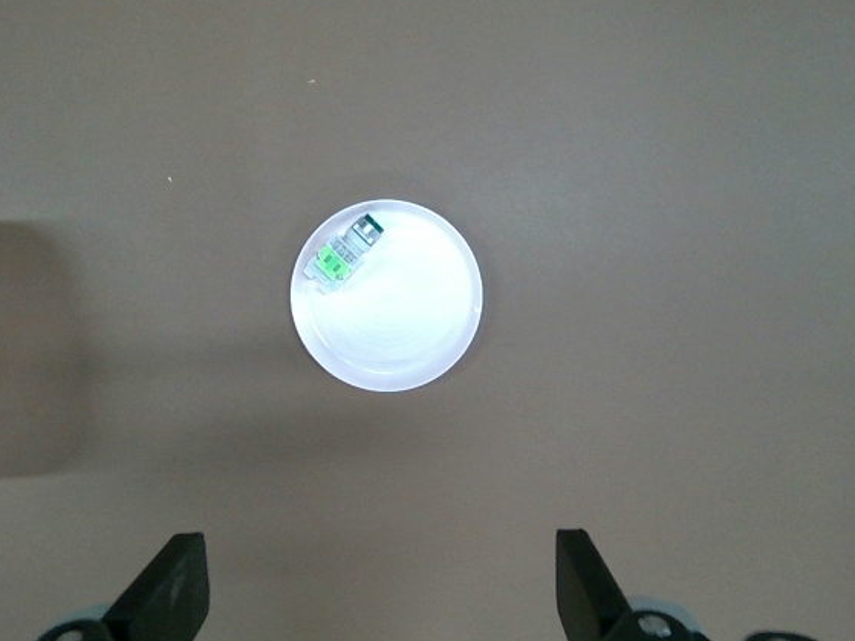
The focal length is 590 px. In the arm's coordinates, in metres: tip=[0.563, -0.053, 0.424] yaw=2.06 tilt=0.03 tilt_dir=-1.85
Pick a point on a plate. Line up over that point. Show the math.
Plate: pixel (398, 323)
Spot straight below the gripper: (415, 346)
Gap right in the image ~ -0.016 m
Gap up in the image ~ 0.023 m
Image right, in the arm's axes = (cos(yaw), sin(yaw)) = (cos(2.06), sin(2.06)) = (-0.470, 0.883)
Image up, in the arm's axes = (-sin(yaw), cos(yaw)) = (-0.883, -0.470)
Move = gap right * image right + gap up * image up = -0.016 * (-0.470, 0.883) + 0.023 * (-0.883, -0.470) = (-0.013, -0.025) m
Target = tip + move = (0.563, -0.053) + (-0.013, -0.025) = (0.550, -0.078) m
Length of the move = sqrt((-0.013)**2 + (-0.025)**2) = 0.028 m
Lined up before moving (within 0.02 m)? 0.028 >= 0.02, so no
